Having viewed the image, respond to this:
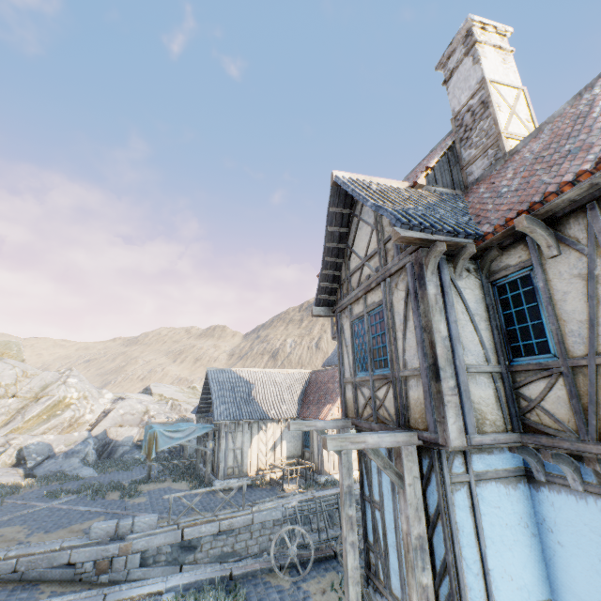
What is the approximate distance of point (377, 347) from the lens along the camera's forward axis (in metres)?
6.23

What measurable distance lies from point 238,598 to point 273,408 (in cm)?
1153

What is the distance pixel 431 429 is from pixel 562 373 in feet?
5.97

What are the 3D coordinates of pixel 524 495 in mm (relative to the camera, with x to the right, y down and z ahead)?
(3534, 3075, 4742)

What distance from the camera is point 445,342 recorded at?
4.56 meters

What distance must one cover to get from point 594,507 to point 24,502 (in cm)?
2124

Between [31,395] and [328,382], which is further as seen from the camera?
[31,395]

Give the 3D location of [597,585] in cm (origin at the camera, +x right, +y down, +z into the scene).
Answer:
(382, 367, 387)

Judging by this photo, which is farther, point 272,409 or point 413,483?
point 272,409

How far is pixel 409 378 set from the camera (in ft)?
16.7

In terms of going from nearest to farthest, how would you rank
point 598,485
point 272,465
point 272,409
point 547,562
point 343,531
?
1. point 598,485
2. point 547,562
3. point 343,531
4. point 272,465
5. point 272,409

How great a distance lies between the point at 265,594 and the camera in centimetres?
744

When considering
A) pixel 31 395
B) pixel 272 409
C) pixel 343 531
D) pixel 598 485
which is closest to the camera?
pixel 598 485

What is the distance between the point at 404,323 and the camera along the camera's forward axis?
17.3 feet

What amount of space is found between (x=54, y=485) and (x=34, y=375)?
16.4 meters

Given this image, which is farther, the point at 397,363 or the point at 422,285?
the point at 397,363

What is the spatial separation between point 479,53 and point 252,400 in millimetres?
18398

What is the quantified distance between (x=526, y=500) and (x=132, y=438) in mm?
28794

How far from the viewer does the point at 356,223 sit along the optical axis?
766cm

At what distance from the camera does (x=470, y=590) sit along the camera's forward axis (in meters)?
4.14

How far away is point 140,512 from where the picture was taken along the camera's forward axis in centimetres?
1297

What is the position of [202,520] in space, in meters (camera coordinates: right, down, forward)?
(-3.80, 8.52, 11.63)

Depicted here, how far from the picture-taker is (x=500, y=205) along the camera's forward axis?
5.06 metres
